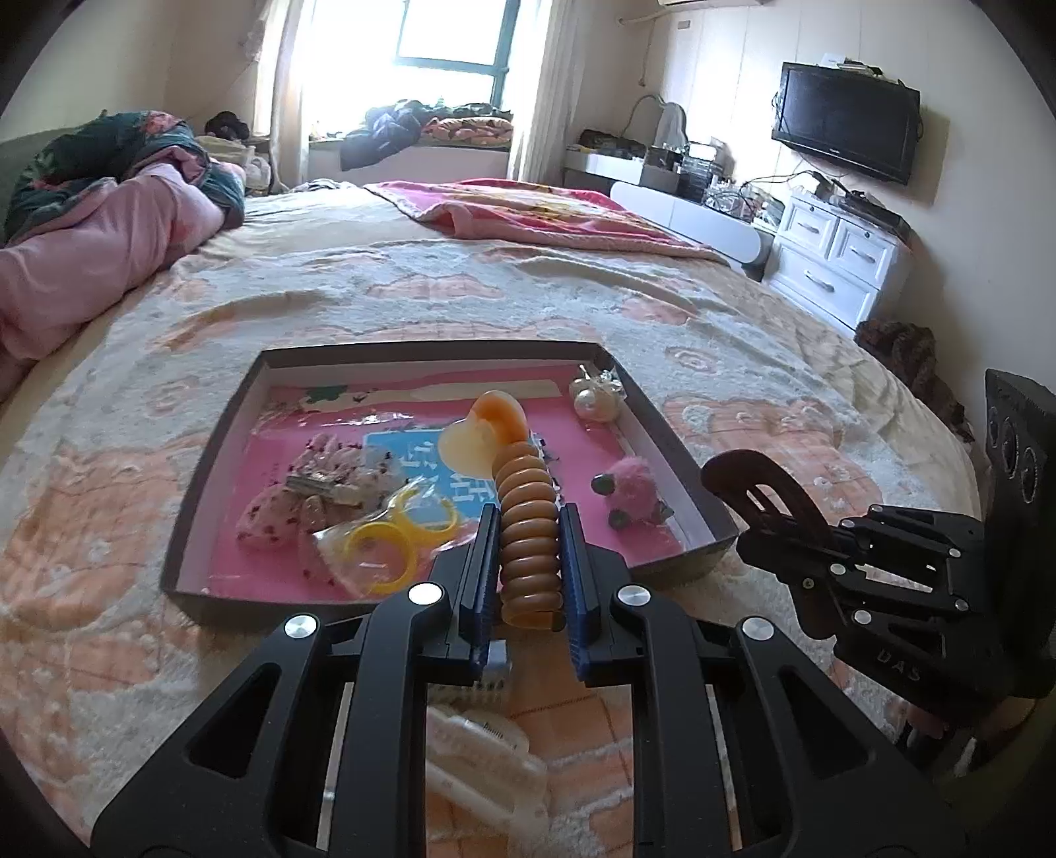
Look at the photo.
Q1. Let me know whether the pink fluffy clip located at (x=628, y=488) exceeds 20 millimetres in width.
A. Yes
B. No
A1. A.

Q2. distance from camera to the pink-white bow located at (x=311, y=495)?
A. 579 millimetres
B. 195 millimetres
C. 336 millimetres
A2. B.

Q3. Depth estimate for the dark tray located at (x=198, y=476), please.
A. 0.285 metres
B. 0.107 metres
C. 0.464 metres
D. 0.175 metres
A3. D.

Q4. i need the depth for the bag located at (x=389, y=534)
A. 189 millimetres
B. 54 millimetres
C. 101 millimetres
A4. A.

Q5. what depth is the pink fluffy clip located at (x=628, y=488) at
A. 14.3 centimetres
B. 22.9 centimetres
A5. B.

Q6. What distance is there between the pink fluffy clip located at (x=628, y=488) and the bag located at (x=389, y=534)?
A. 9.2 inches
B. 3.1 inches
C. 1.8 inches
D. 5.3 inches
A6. D.

